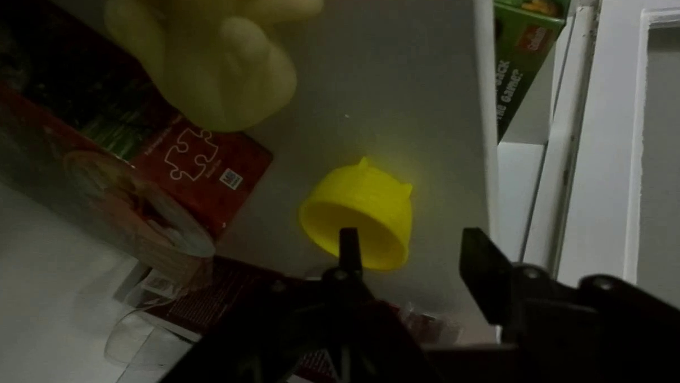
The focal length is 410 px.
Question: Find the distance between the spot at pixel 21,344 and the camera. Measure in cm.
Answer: about 38.2 centimeters

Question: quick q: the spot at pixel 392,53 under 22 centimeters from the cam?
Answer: yes

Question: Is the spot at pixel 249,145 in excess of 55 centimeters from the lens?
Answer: no

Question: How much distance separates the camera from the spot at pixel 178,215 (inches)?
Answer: about 8.6 inches

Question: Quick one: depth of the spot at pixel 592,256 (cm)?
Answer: about 36.4 centimeters

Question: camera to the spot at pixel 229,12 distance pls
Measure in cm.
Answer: about 11.7 centimeters

